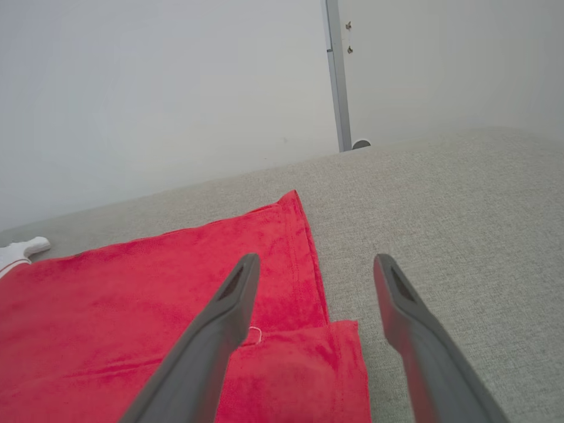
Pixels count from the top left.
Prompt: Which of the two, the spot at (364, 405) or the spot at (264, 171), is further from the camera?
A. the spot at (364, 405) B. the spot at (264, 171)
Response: B

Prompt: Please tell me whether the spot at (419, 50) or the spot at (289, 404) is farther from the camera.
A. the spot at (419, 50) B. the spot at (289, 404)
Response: A

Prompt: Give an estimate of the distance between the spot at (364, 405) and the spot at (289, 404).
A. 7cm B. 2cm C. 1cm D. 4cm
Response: D

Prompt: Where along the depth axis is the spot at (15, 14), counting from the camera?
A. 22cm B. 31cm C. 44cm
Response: C

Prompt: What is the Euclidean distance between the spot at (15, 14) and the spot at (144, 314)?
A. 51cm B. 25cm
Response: A

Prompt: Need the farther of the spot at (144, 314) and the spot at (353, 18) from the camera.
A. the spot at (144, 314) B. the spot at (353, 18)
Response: B

